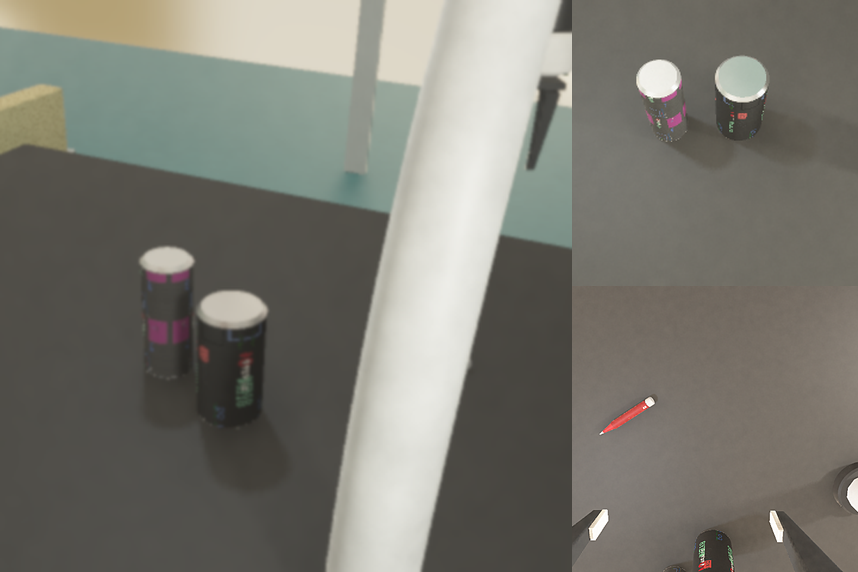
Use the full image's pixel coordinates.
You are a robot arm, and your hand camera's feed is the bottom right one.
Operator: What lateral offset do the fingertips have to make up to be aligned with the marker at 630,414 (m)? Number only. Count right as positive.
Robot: -0.113
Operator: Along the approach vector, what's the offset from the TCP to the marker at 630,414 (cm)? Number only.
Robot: 26.8
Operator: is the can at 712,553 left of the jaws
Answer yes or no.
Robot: No.
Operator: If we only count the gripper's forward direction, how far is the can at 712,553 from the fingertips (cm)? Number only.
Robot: 21.6
